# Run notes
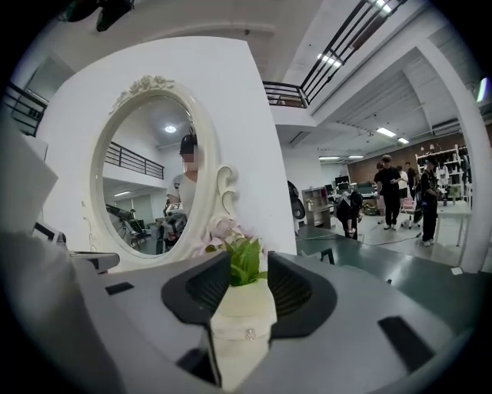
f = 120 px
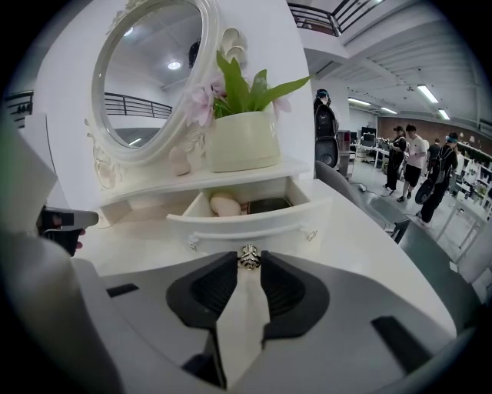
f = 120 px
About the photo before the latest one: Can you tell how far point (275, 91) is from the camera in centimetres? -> about 207.1 centimetres
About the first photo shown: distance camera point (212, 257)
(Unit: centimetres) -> about 9.1 centimetres
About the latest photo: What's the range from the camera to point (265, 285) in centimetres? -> about 9.1 centimetres
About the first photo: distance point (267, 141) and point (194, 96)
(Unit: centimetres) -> about 27.8 centimetres
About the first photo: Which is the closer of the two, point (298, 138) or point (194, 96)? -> point (194, 96)
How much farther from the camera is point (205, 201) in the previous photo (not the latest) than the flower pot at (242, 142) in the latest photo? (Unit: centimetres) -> 12.5 centimetres
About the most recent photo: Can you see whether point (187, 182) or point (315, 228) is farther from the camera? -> point (187, 182)
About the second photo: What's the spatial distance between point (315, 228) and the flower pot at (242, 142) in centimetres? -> about 13.4 centimetres
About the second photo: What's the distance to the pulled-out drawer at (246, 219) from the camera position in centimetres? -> about 10.2 centimetres
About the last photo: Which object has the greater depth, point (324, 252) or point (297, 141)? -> point (297, 141)
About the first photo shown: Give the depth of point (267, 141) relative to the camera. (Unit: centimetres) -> about 35.0 centimetres
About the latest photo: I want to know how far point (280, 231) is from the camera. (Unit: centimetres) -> about 10.5 centimetres
